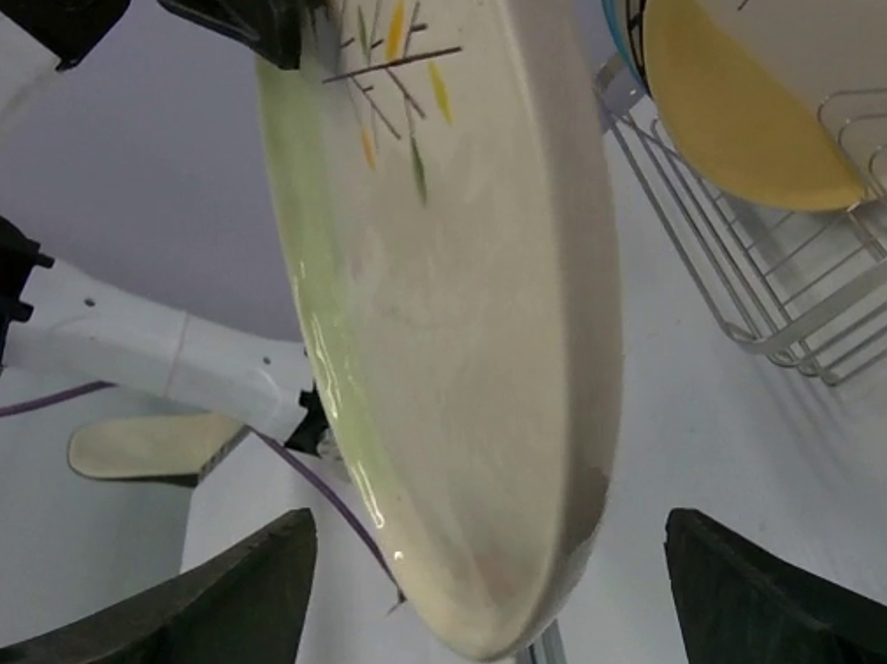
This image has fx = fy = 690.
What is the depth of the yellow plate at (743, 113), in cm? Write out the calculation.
Actual size ≈ 15.0 cm
Opposite edges: (643, 35), (828, 210)
Size in pixels = sqrt((828 - 643)^2 + (210 - 35)^2) = 255 px
Depth = focal length * actual size / size in pixels = 690 * 15.0 / 255 = 40.6 cm
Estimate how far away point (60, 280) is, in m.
0.435
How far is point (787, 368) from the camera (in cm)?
43.1
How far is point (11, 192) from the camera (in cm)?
68.9
